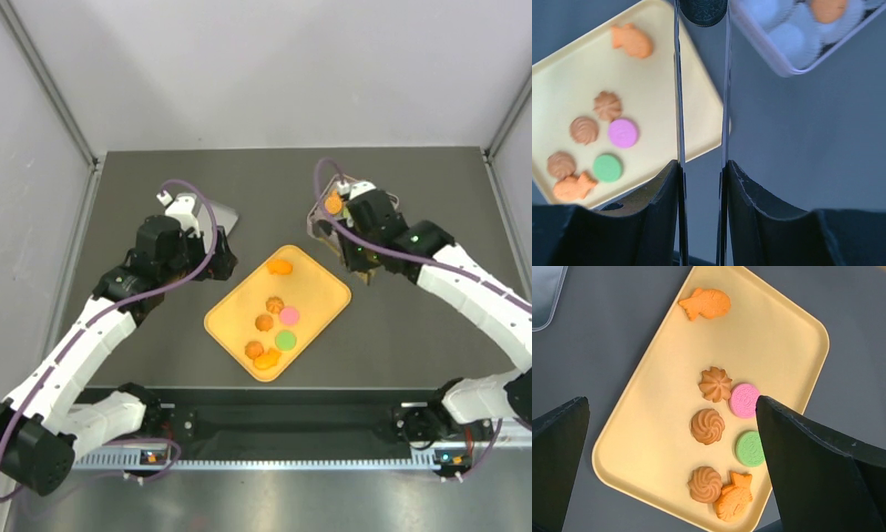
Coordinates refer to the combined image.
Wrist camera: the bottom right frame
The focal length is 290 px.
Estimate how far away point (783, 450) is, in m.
0.112
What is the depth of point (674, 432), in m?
0.338
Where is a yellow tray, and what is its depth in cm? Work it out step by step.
Location: (651, 381)
Endpoints: (661, 509), (780, 293)
Size in the image = √((780 − 661)² + (509 − 293)²) = 247 px
True size ≈ 30.8 cm
Depth = focal length × true size / size in the image = 290 × 30.8 / 247 = 36.2 cm
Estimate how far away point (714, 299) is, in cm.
34.8
